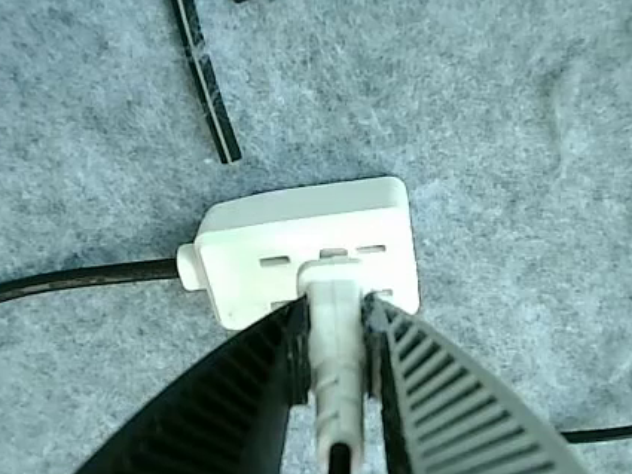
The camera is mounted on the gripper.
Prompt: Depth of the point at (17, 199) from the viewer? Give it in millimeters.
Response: Approximately 169 mm

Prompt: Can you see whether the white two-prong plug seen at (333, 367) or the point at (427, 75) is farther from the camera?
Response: The point at (427, 75)

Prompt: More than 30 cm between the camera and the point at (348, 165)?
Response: No

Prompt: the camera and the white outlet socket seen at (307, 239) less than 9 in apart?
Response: Yes

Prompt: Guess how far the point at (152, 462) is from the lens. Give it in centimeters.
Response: Approximately 9.0 cm

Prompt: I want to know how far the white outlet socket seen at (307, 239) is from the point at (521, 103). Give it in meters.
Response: Approximately 0.058 m

